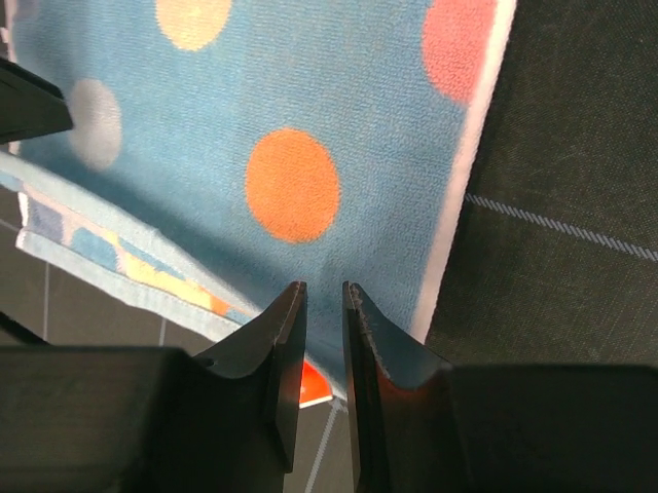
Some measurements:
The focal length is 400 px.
is point x=600, y=304 behind point x=255, y=157 depth-wise -> no
Say how far point x=100, y=191 is from the cloth seen at x=308, y=104. (in cm) -> My estimate is 13.2 centimeters.
Tell me: point x=382, y=319 or point x=311, y=175, which is nearer the camera? -> Looks like point x=382, y=319.
Report the depth value at the cloth seen at x=308, y=104. (in cm) -> Looks like 15.4 centimeters.
